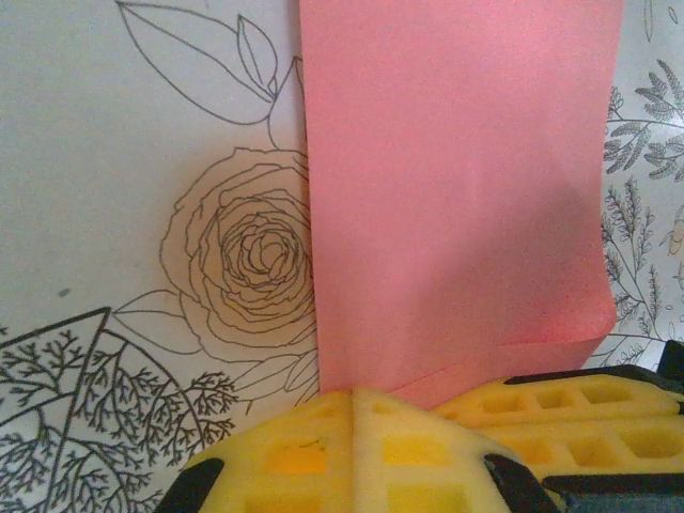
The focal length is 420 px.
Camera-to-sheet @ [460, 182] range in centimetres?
9.7

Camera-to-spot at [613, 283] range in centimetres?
14.2

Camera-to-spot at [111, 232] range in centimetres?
6.5

